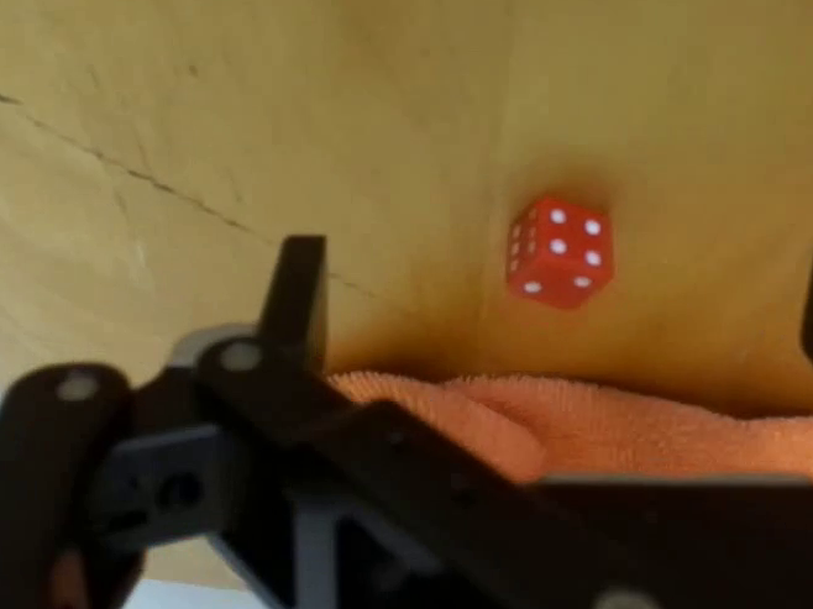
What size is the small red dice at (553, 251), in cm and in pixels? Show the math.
Actual size ≈ 2.1 cm
Edges: (508, 238), (611, 269)
Apparent size = √((611 - 508)² + (269 - 238)²) = 108 px
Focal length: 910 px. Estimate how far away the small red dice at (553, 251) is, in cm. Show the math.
Depth = focal length × actual size / apparent size = 910 × 2.1 / 108 = 17.7 cm
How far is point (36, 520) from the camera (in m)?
0.086
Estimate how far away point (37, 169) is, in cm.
18.8
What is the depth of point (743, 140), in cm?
15.8
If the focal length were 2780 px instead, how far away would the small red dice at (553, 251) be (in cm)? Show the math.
Depth = focal length × actual size / apparent size = 2780 × 2.1 / 108 = 54.1 cm
